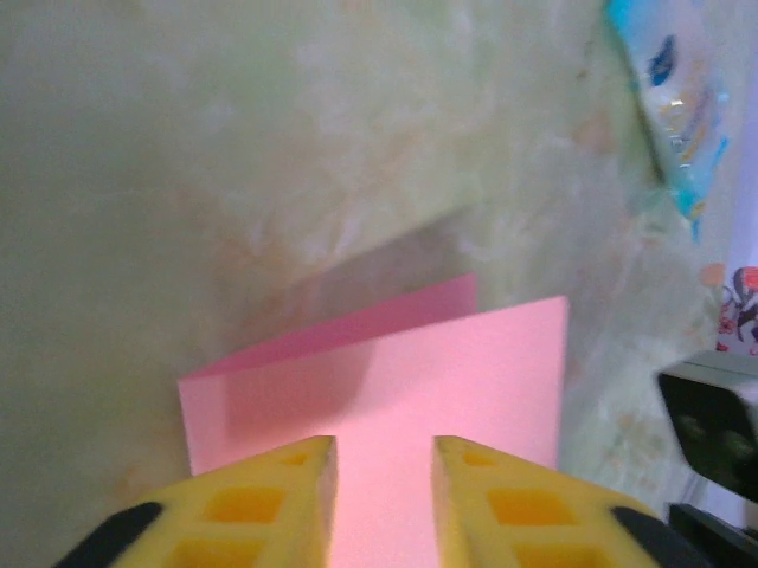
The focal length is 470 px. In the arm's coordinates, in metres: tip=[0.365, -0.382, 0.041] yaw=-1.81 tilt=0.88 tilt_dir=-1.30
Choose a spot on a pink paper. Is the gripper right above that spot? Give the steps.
Pink paper: pixel (477, 378)
Spot straight below the gripper: (314, 398)
Offset right in the picture ≈ 0.072 m
Offset up in the picture ≈ -0.011 m, after correcting for the viewing angle (in raw pixels, the point is above the landing spot)
Picture right, in the arm's axes = (cos(yaw), sin(yaw)) = (cos(-1.81), sin(-1.81)) = (-0.237, -0.972)
Picture up, in the arm's axes = (-sin(yaw), cos(yaw)) = (0.972, -0.237)
Move = offset right * picture right + offset up * picture up = 0.072 * (-0.237, -0.972) + (-0.011) * (0.972, -0.237) = (-0.028, -0.067) m
New position = tip + move = (0.365, -0.382) + (-0.028, -0.067) = (0.337, -0.449) m
Distance to move = sqrt((-0.028)^2 + (-0.067)^2) = 0.073 m
Lined up (within 0.02 m)? 0.073 >= 0.02, so no
